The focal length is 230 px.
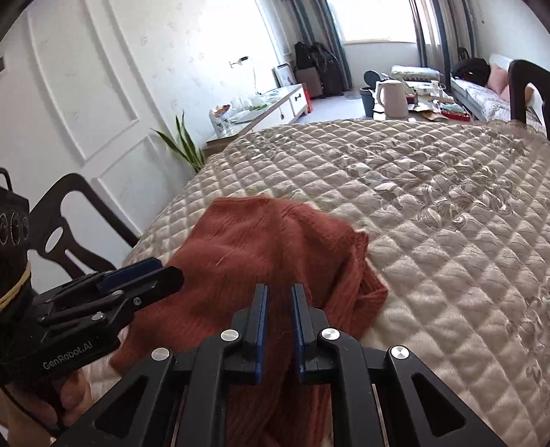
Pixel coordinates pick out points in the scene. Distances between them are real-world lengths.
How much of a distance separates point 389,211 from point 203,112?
1.89 m

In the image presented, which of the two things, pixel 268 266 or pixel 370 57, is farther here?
pixel 370 57

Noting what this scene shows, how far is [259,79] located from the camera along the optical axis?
2.34m

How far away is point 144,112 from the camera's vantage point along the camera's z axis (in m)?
1.21

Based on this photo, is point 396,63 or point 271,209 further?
point 396,63

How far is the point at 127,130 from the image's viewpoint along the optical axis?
112.4cm

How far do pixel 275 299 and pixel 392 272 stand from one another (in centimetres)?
9.7

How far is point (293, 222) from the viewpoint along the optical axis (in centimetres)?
16.8

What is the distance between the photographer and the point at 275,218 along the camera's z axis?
0.599 feet

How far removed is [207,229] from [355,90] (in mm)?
4090

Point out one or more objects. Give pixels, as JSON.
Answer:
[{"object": "black chair", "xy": [75, 183]}]

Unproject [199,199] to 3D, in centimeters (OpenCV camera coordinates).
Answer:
(-11.7, -3.8, 33.5)

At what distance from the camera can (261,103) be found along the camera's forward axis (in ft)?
6.60

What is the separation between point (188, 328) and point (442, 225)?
0.736 ft

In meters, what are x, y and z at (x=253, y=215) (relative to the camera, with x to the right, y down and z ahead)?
(-0.019, -0.007, 0.207)

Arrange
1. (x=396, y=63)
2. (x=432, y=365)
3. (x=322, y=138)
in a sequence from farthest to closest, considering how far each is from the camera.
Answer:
(x=396, y=63)
(x=322, y=138)
(x=432, y=365)

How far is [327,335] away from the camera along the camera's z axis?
0.07 meters

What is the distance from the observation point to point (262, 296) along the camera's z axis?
10.2 cm
